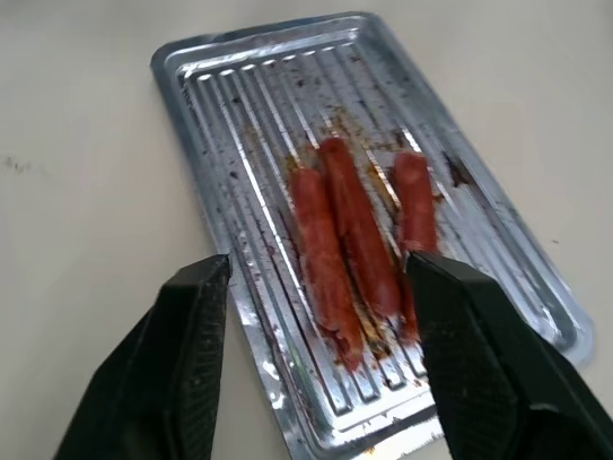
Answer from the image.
Which of these is closer to the viewer: the surface at [37, 150] or the surface at [304, 230]?
=> The surface at [304, 230].
Which of these is closer to the viewer: the surface at [511, 231] or the surface at [270, 427]?
=> The surface at [270, 427].
Which of these is closer to the viewer: the surface at [355, 413] or the surface at [291, 10]?
=> The surface at [355, 413].
depth from camera for the surface at [304, 341]
=> 19.2 centimeters.
Estimate the distance that separates the surface at [270, 427] and the surface at [37, 150].
=> 19.1 centimeters.
